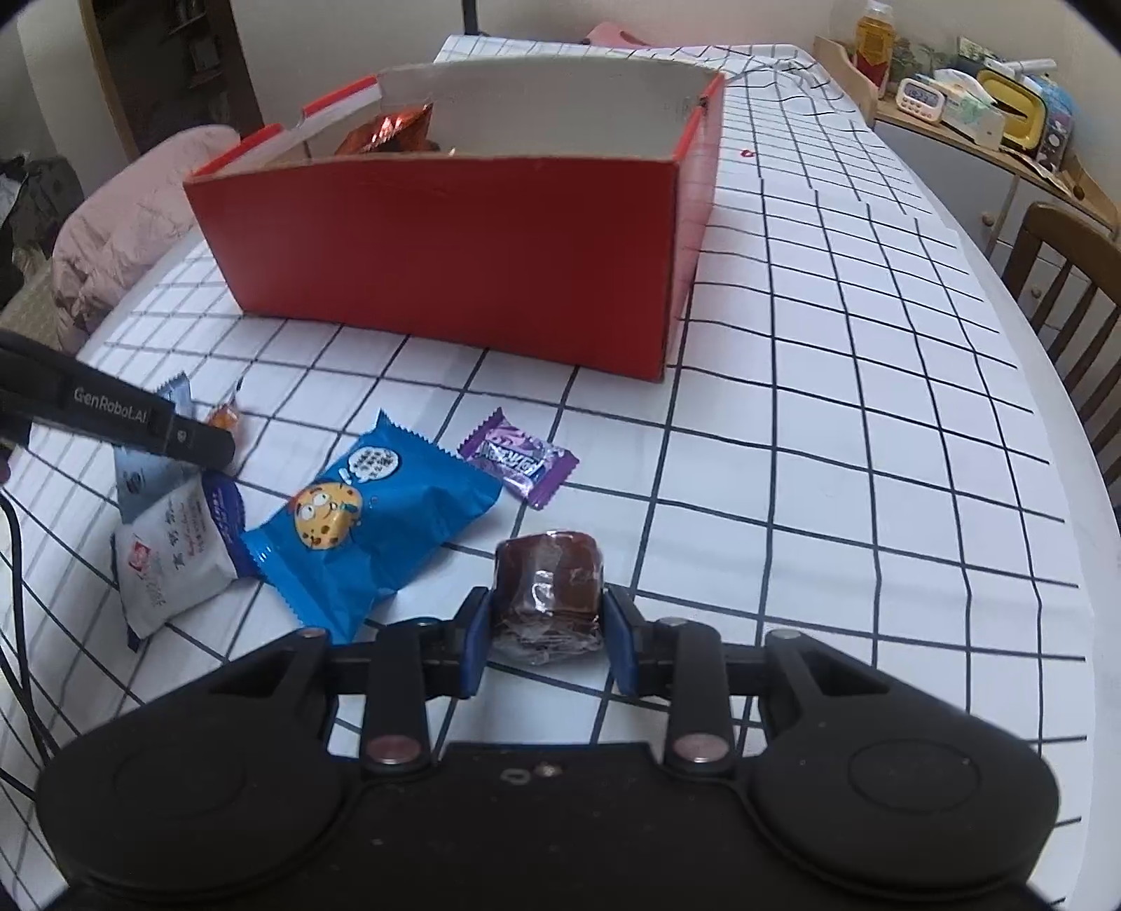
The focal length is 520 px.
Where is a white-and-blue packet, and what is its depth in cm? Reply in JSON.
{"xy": [176, 554], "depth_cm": 17.5}
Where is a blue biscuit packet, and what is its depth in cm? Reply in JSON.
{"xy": [372, 526], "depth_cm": 16.4}
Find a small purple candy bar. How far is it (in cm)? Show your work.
Pixel: (519, 460)
Opposite edges: (477, 427), (560, 486)
Apparent size = √((560 − 477)² + (486 − 427)²) = 102 px
Physical size ≈ 4.1 cm
Distance from the camera = focal length × physical size ÷ apparent size = 520 × 4.1 ÷ 102 = 20.9 cm
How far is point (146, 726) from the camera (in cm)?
4.9
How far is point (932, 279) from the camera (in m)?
0.284
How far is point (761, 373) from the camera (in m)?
0.235
